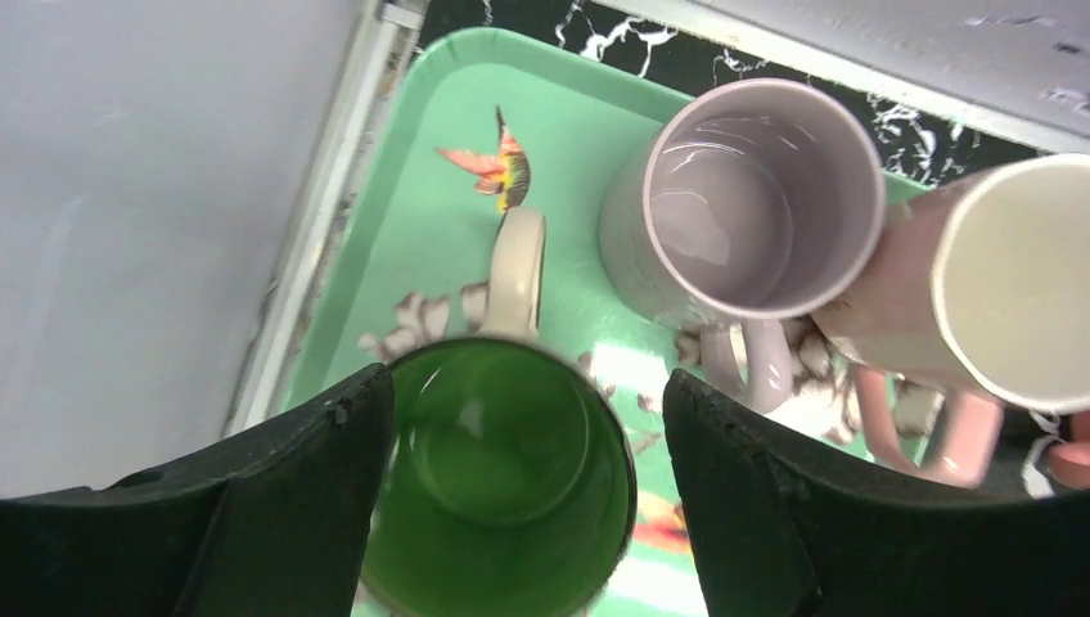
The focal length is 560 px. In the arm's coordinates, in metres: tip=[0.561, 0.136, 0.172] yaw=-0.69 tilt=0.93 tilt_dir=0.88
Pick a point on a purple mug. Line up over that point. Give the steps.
Purple mug: pixel (757, 193)
Spot straight below the gripper: (528, 369)
Gap right in the picture ≈ 0.114 m
Gap up in the picture ≈ 0.086 m
Picture right, in the arm's axes = (cos(yaw), sin(yaw)) = (cos(-0.69), sin(-0.69)) = (0.771, -0.637)
Picture up, in the arm's axes = (-sin(yaw), cos(yaw)) = (0.637, 0.771)
Move = gap right · picture right + gap up · picture up = 0.114 · (0.771, -0.637) + 0.086 · (0.637, 0.771) = (0.143, -0.006) m
New position = tip + move = (0.561, 0.136) + (0.143, -0.006) = (0.704, 0.130) m
Length of the move = √(0.143² + (-0.006)²) = 0.143 m
Lined up before the move (within 0.02 m)? 0.143 ≥ 0.02, so no
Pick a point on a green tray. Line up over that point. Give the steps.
Green tray: pixel (424, 233)
Spot straight below the gripper: (528, 369)
Gap right in the picture ≈ -0.055 m
Gap up in the picture ≈ 0.067 m
Picture right, in the arm's axes = (cos(yaw), sin(yaw)) = (cos(-0.69), sin(-0.69)) = (0.771, -0.637)
Picture up, in the arm's axes = (-sin(yaw), cos(yaw)) = (0.637, 0.771)
Move = gap right · picture right + gap up · picture up = -0.055 · (0.771, -0.637) + 0.067 · (0.637, 0.771) = (0.000, 0.087) m
New position = tip + move = (0.561, 0.136) + (0.000, 0.087) = (0.561, 0.223) m
Length of the move = √(0.000² + 0.087²) = 0.087 m
Lined up before the move (within 0.02 m)? 0.087 ≥ 0.02, so no
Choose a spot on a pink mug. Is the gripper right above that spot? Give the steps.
Pink mug: pixel (1016, 277)
Spot straight below the gripper: (528, 369)
Gap right in the picture ≈ 0.167 m
Gap up in the picture ≈ 0.033 m
Picture right, in the arm's axes = (cos(yaw), sin(yaw)) = (cos(-0.69), sin(-0.69)) = (0.771, -0.637)
Picture up, in the arm's axes = (-sin(yaw), cos(yaw)) = (0.637, 0.771)
Move = gap right · picture right + gap up · picture up = 0.167 · (0.771, -0.637) + 0.033 · (0.637, 0.771) = (0.150, -0.081) m
New position = tip + move = (0.561, 0.136) + (0.150, -0.081) = (0.711, 0.055) m
Length of the move = √(0.150² + (-0.081)²) = 0.170 m
Lined up (within 0.02 m)? 0.170 ≥ 0.02, so no
